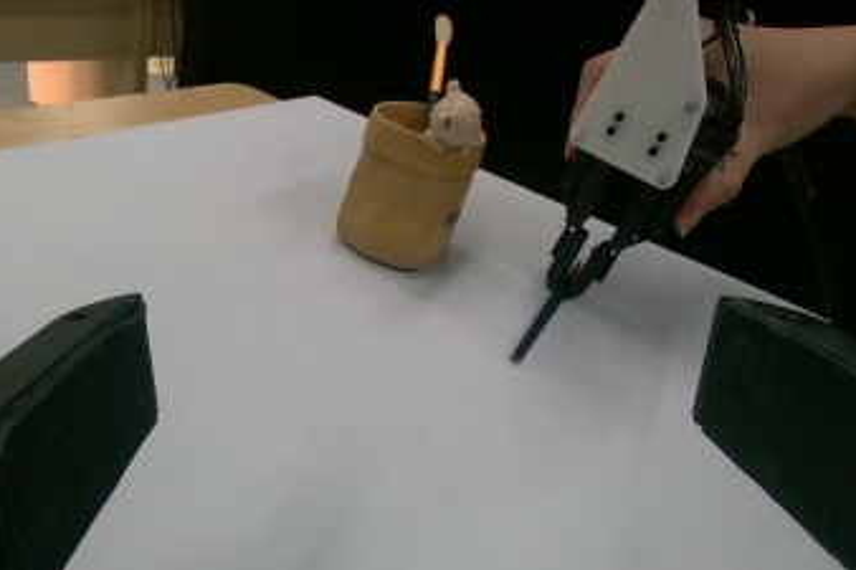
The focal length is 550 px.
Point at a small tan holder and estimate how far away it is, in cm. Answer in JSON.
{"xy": [409, 181], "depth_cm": 29.8}
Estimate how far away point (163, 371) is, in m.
0.217
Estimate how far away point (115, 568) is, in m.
0.152
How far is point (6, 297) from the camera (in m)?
0.227
